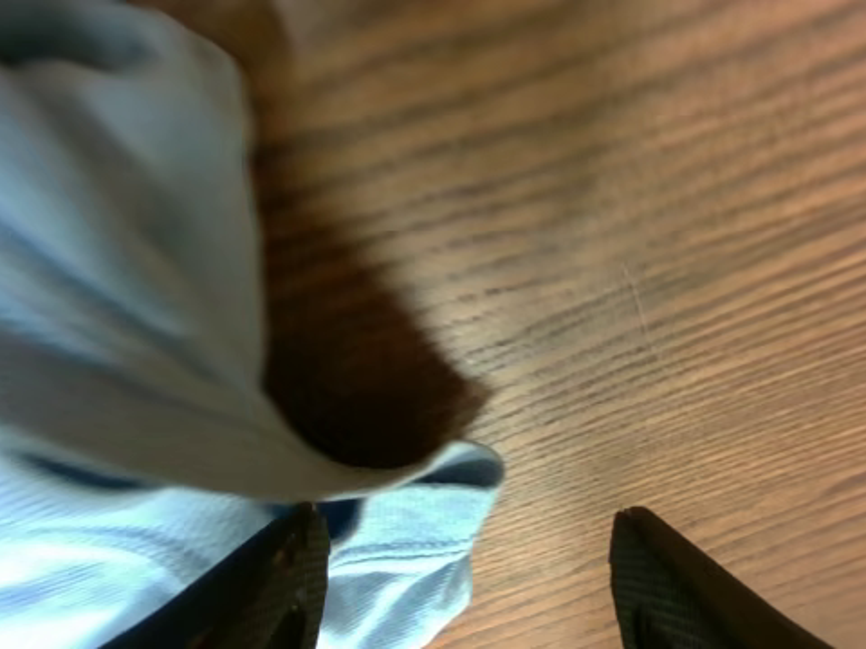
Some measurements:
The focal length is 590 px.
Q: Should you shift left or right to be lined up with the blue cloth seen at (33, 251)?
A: Left.
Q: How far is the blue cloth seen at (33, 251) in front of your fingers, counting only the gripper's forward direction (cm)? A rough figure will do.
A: 2 centimetres.
